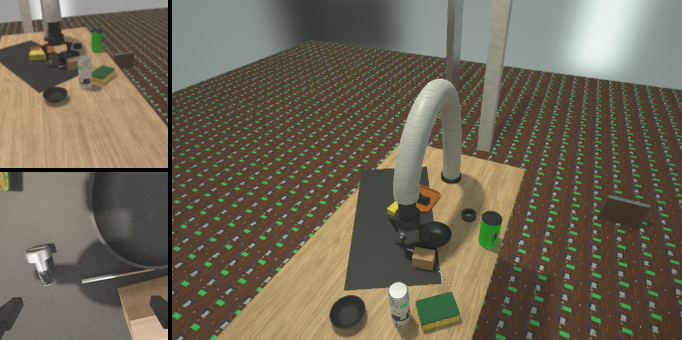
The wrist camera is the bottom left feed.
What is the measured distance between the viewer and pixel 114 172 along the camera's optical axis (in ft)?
0.393

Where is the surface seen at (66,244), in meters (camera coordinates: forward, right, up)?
(0.151, -0.017, 0.011)

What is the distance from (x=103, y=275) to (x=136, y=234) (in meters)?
0.055

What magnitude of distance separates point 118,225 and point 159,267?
0.166 ft

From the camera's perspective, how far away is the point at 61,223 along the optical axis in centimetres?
14.3

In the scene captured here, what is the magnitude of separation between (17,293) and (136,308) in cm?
12.7

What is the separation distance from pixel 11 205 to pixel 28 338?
16.4 centimetres

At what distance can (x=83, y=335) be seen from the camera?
19.7cm

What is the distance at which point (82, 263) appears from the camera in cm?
15.9

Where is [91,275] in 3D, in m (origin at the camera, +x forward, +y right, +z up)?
(0.164, 0.008, -0.021)

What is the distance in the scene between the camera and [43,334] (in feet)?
0.644

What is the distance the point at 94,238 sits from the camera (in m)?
0.149

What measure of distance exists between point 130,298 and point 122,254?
49mm

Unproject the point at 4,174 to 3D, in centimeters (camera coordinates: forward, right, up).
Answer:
(11.5, -5.9, 6.1)

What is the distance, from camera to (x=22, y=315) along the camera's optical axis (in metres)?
0.184

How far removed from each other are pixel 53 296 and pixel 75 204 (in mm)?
103

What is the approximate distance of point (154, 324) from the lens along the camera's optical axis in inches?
5.05

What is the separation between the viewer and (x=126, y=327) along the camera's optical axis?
193mm
